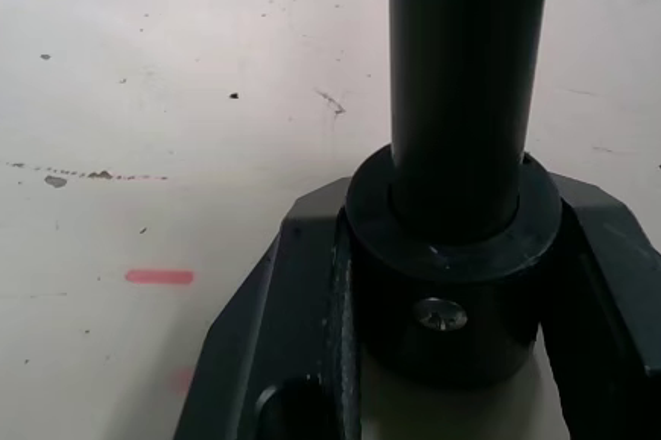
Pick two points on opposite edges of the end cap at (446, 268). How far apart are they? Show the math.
Real size: about 2.3 cm
Endpoints: (355, 262), (540, 276)
Apparent size = sqrt((540 - 355)^2 + (276 - 262)^2) = 186 px
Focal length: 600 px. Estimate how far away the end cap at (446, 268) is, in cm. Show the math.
Depth = focal length * real size / apparent size = 600 * 2.3 / 186 = 7.4 cm
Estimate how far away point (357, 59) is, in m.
0.141
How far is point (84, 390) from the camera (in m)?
0.090
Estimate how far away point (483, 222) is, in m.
0.071
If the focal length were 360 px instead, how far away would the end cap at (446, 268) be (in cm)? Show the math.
Depth = focal length * real size / apparent size = 360 * 2.3 / 186 = 4.5 cm
